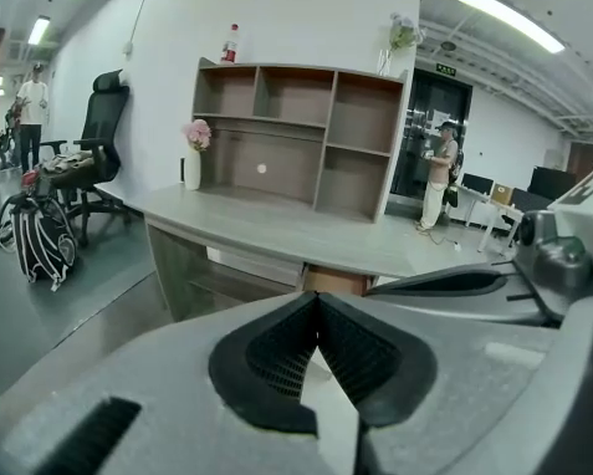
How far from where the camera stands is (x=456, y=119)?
2.23 metres

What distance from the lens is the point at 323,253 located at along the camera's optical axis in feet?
1.61

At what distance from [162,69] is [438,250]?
317.9 cm

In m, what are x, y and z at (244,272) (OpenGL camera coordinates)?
(-0.282, -0.195, -1.025)

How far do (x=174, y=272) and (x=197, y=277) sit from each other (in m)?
0.13

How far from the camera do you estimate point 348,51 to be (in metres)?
0.52

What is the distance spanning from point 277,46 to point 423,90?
10.843ft

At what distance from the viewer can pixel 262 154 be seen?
2.699 feet

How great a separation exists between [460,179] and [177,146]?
4123mm

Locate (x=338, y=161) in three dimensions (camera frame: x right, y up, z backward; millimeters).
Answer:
(182, 330, -751)

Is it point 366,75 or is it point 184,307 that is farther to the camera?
point 184,307

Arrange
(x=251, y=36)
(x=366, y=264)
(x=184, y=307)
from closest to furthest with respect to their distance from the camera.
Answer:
(x=366, y=264) → (x=251, y=36) → (x=184, y=307)

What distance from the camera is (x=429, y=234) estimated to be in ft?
7.95

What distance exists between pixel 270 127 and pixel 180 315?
3.602ft

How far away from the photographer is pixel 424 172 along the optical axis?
286.6 centimetres

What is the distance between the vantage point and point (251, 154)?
2.744 feet

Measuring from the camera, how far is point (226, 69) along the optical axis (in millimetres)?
578

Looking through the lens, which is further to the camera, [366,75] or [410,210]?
[410,210]

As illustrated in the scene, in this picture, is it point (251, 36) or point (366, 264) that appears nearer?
point (366, 264)

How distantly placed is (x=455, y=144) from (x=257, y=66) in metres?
2.74

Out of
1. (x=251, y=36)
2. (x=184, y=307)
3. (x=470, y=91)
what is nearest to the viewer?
(x=251, y=36)

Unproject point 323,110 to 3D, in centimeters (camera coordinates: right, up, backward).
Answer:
(10.7, 53.4, -66.7)

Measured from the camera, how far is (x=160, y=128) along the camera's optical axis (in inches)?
35.65
